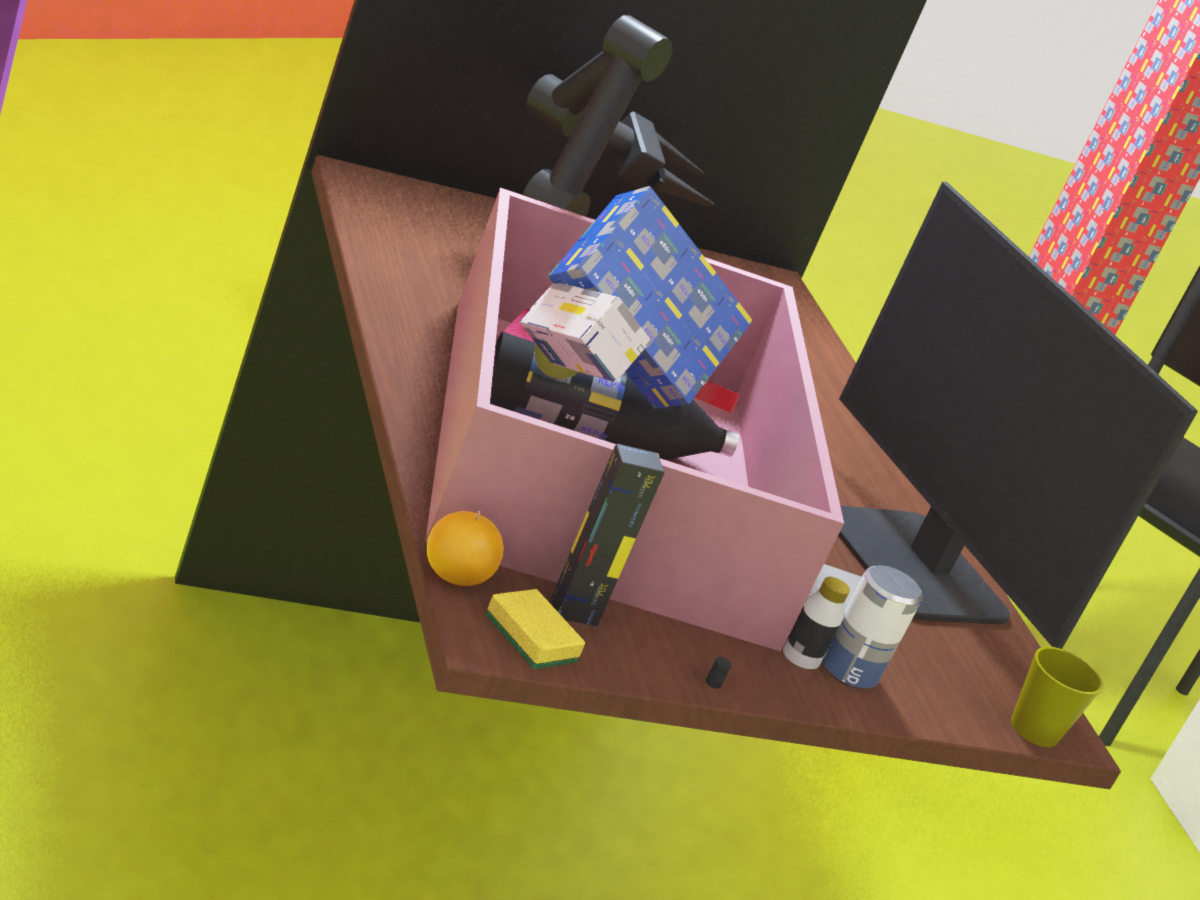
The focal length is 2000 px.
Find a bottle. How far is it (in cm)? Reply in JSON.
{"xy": [817, 624], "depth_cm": 210.8}
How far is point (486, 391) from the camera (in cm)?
203.7
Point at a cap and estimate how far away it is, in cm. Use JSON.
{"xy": [718, 672], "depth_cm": 202.9}
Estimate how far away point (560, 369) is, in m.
2.30
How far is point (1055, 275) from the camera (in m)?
3.49
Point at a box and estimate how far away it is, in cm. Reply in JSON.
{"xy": [585, 331], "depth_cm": 215.2}
